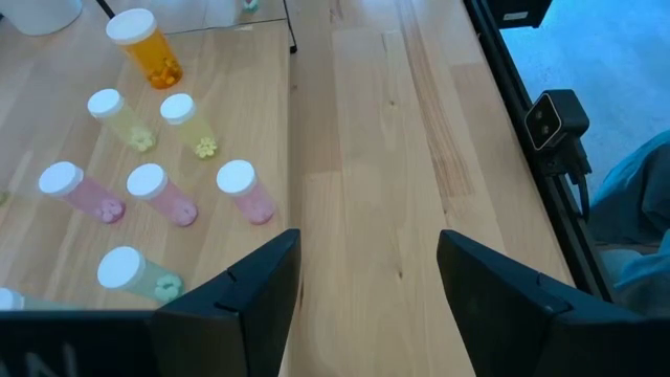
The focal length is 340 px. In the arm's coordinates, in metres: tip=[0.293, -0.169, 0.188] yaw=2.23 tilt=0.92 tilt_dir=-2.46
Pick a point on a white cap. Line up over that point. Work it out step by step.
White cap: pixel (131, 26)
Going straight down, the gripper lands at: (359, 344)
Error right in the image ≈ -0.211 m
Error up in the image ≈ 0.265 m
Image right, in the arm's axes = (cos(yaw), sin(yaw)) = (cos(2.23), sin(2.23)) = (-0.612, 0.790)
Image up, in the arm's axes = (-sin(yaw), cos(yaw)) = (-0.790, -0.612)
Move = error right · image right + error up · image up = -0.211 · (-0.612, 0.790) + 0.265 · (-0.790, -0.612) = (-0.080, -0.329) m
Goal = tip + move = (0.293, -0.169) + (-0.080, -0.329) = (0.213, -0.498) m
Length of the move = √((-0.080)² + (-0.329)²) = 0.339 m
Already lined up (within 0.02 m)? 0.339 ≥ 0.02, so no
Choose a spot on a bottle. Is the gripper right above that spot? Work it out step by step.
Bottle: pixel (66, 184)
Going straight down, the gripper lands at: (359, 344)
Error right in the image ≈ -0.211 m
Error up in the image ≈ 0.093 m
Image right, in the arm's axes = (cos(yaw), sin(yaw)) = (cos(2.23), sin(2.23)) = (-0.612, 0.790)
Image up, in the arm's axes = (-sin(yaw), cos(yaw)) = (-0.790, -0.612)
Move = error right · image right + error up · image up = -0.211 · (-0.612, 0.790) + 0.093 · (-0.790, -0.612) = (0.056, -0.224) m
Goal = tip + move = (0.293, -0.169) + (0.056, -0.224) = (0.349, -0.393) m
Length of the move = √(0.056² + (-0.224)²) = 0.231 m
Lined up (within 0.02 m)? 0.231 ≥ 0.02, so no
